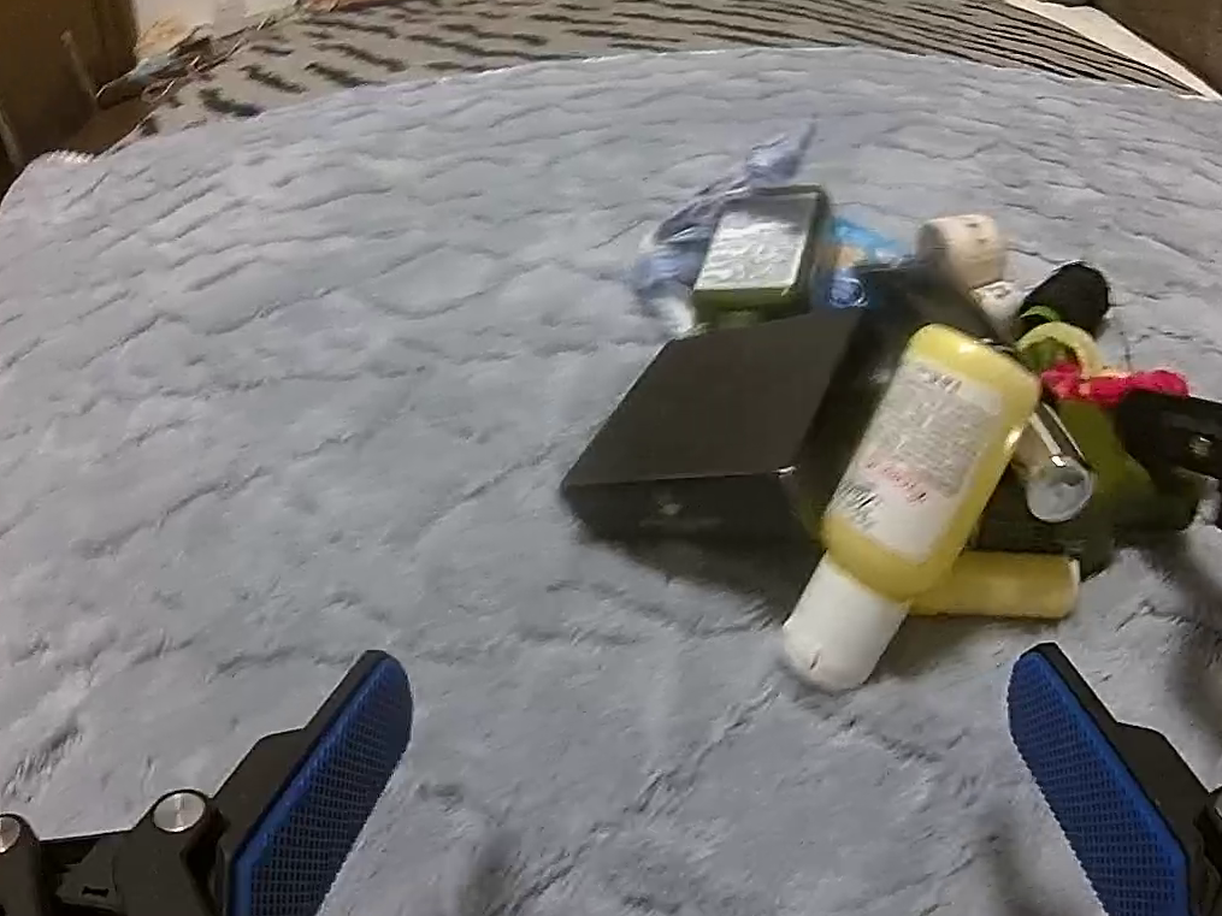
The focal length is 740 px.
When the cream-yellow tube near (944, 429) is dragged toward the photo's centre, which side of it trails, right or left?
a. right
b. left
a. right
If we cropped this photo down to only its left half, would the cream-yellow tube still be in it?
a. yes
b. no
b. no
